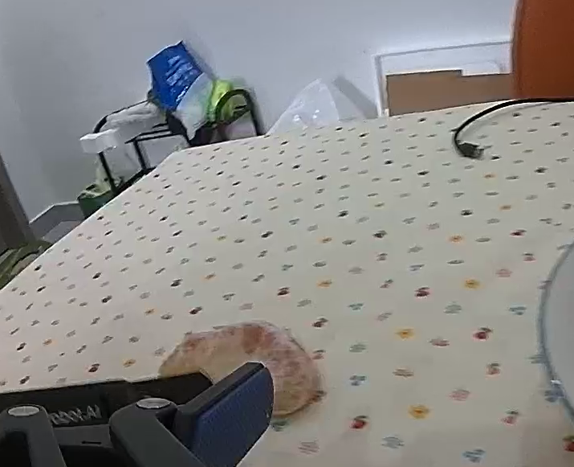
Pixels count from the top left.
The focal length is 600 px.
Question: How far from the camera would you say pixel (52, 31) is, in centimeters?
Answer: 230.1 cm

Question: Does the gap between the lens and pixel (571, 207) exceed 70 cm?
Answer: no

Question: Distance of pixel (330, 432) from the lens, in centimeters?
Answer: 24.3 cm

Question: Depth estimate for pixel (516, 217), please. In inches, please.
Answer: 13.6 in

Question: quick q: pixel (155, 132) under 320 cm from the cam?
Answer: yes

